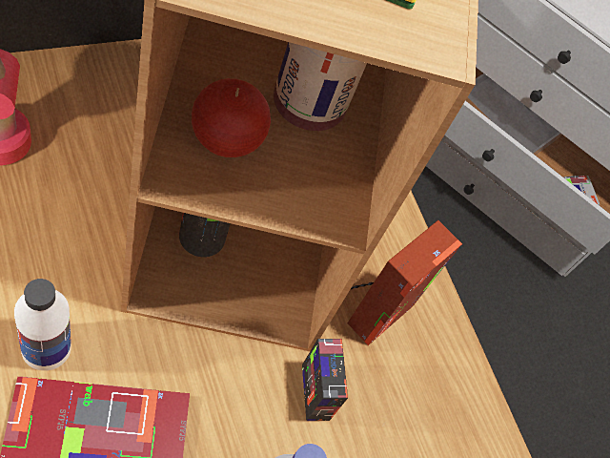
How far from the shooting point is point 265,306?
105.9cm

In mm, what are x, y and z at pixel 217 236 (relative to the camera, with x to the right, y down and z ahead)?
(-107, 9, 1035)

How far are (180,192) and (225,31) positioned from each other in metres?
0.215

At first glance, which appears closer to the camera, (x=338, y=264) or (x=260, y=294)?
(x=338, y=264)

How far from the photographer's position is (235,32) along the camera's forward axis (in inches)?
36.38

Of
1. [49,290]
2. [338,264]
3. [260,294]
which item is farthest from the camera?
[260,294]

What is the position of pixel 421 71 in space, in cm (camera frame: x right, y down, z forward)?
(8.4, -11.3, 59.7)

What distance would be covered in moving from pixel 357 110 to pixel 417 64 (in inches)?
12.22

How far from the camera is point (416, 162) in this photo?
27.31 inches

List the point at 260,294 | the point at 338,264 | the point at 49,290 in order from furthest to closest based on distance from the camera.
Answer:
the point at 260,294 > the point at 338,264 > the point at 49,290

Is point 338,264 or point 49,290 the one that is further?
point 338,264

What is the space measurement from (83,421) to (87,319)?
12.8 cm

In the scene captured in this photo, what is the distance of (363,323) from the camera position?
1048mm

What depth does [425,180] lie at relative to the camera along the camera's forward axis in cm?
227.6

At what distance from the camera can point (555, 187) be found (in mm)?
1881

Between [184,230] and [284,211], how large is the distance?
25.6cm

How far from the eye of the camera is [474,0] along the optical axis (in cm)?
64.5

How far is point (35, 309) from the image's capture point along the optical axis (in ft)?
2.794

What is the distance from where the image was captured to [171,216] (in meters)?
1.094

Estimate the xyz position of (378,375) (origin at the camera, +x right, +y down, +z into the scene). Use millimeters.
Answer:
(93, 185, 1054)

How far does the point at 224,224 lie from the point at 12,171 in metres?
0.293

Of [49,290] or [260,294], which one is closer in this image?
[49,290]

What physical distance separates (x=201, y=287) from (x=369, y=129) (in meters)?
0.310
